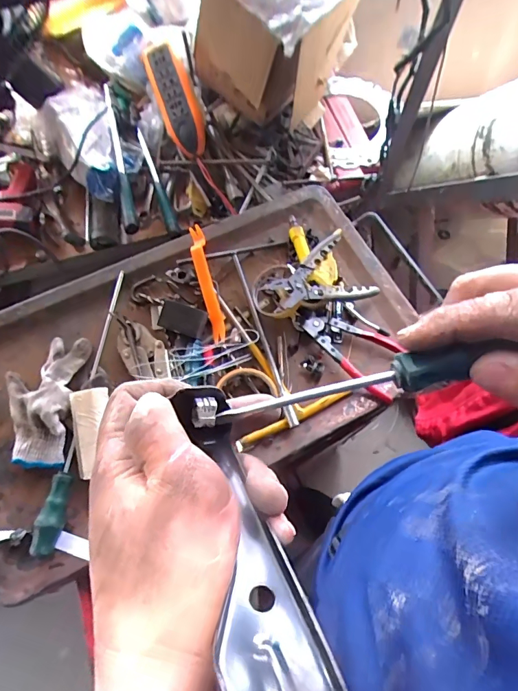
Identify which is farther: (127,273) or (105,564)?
(127,273)

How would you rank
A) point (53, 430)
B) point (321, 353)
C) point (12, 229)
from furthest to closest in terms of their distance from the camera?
point (12, 229) > point (321, 353) > point (53, 430)

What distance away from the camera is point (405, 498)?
291 millimetres

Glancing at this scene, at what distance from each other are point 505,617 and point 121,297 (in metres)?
0.604

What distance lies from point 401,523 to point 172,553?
17.2cm

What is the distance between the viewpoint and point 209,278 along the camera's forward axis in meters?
0.634

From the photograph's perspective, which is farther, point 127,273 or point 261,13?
point 261,13

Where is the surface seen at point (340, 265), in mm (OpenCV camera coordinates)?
(129, -127, 656)

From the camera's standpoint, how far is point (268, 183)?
2.836 feet

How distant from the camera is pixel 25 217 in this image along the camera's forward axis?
2.672 feet

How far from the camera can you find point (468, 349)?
0.205 metres

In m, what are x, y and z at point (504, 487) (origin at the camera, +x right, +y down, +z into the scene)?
(0.146, 0.084, 0.246)

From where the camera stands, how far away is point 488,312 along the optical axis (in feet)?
0.620

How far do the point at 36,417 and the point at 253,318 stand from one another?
1.070 ft

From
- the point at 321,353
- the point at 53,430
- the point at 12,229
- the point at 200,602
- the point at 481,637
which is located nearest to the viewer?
the point at 200,602

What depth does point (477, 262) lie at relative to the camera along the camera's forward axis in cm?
151.6

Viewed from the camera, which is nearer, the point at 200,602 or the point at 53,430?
the point at 200,602

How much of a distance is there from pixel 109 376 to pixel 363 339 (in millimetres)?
371

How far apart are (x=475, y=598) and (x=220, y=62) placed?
0.921 m

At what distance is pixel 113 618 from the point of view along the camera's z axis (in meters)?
0.146

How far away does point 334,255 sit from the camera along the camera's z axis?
0.660 metres

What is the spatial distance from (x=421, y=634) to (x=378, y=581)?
0.152ft

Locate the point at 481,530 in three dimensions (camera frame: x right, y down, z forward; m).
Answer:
(0.117, 0.097, 0.217)
